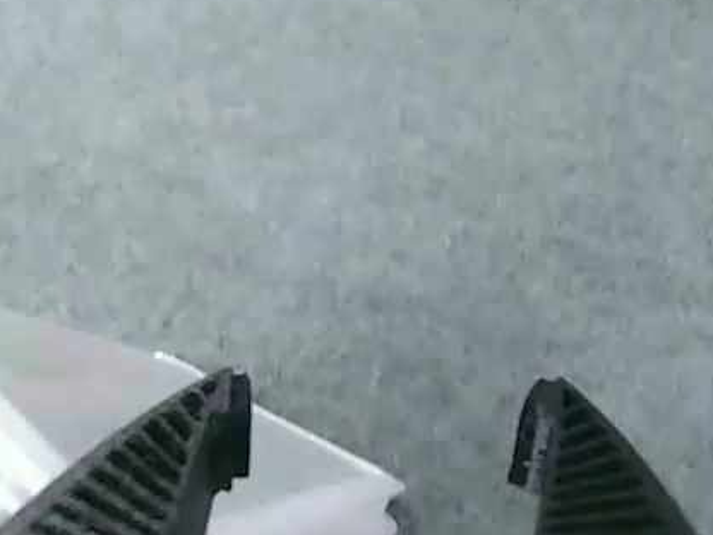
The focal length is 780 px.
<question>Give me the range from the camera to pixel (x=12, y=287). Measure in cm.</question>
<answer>35.1</answer>
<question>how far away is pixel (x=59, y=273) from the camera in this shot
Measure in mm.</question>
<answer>353</answer>
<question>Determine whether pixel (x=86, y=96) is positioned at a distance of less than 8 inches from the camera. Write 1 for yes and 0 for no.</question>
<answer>0</answer>
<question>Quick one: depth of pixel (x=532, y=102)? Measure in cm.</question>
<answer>37.4</answer>
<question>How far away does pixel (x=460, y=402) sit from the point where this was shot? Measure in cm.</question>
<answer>31.2</answer>
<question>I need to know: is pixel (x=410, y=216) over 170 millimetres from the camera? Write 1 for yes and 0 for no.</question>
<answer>1</answer>
